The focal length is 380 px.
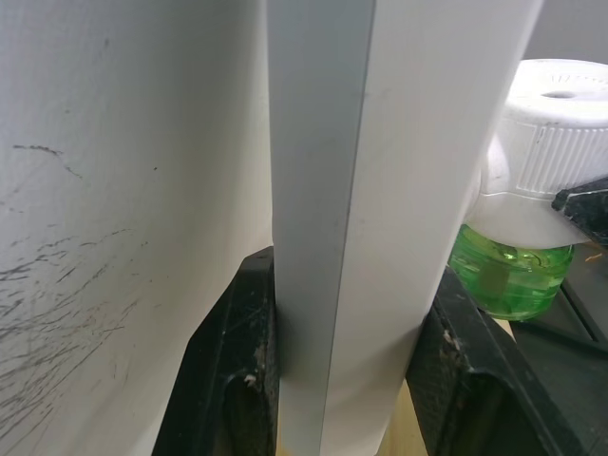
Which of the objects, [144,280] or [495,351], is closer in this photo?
[495,351]

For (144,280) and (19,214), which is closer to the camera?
(19,214)

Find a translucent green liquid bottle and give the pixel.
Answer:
[510,277]

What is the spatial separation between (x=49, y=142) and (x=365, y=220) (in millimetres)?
58

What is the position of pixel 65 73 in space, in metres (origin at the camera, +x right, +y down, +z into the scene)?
(-0.042, -0.027, 0.066)

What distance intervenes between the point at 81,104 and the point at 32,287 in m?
0.038

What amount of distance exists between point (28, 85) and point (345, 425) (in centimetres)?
9.1

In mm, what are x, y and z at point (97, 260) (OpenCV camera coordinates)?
(-50, 8, 90)

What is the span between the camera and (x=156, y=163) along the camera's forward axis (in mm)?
99

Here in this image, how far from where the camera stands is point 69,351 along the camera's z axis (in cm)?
9.1

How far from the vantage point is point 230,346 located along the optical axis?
0.060m

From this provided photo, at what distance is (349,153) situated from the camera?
5.0 cm

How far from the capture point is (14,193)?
64mm

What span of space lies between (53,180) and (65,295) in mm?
28

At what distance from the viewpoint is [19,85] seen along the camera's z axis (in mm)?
58

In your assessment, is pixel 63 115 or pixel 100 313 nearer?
pixel 63 115

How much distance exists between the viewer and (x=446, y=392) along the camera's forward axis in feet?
0.199

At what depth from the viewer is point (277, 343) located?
0.072 m
